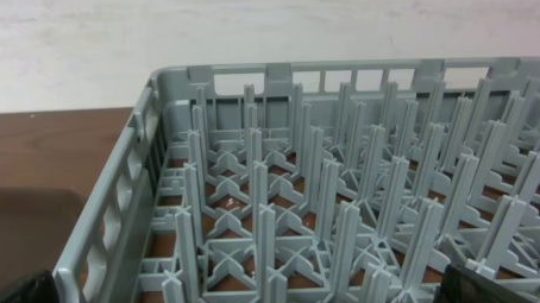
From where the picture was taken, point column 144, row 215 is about 323 mm away.
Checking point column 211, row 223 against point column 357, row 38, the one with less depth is point column 211, row 223.
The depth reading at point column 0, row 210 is 372 mm.
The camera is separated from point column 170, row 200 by 383 mm.
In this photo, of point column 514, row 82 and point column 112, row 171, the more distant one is point column 514, row 82.
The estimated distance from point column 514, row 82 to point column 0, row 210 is 604 mm.
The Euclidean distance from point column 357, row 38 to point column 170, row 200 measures 386 mm.
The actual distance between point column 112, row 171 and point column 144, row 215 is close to 76 mm.
